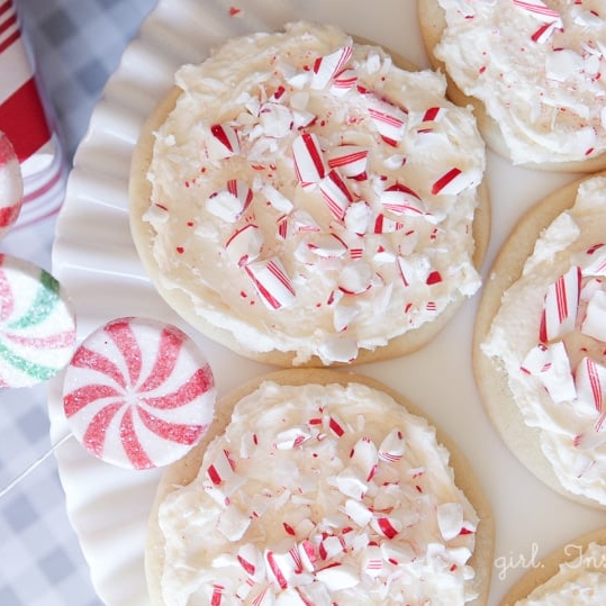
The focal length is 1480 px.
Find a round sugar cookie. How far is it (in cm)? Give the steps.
Location: (309, 198)
Opposite edges: (137, 144), (481, 255)
Size in pixels = sqrt((481 - 137)^2 + (255 - 144)^2) = 361 px
Real size: about 7.9 cm
Depth = focal length * real size / size in pixels = 1480 * 7.9 / 361 = 32.4 cm
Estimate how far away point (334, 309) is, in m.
0.318
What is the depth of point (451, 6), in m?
0.329
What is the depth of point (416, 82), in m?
0.327
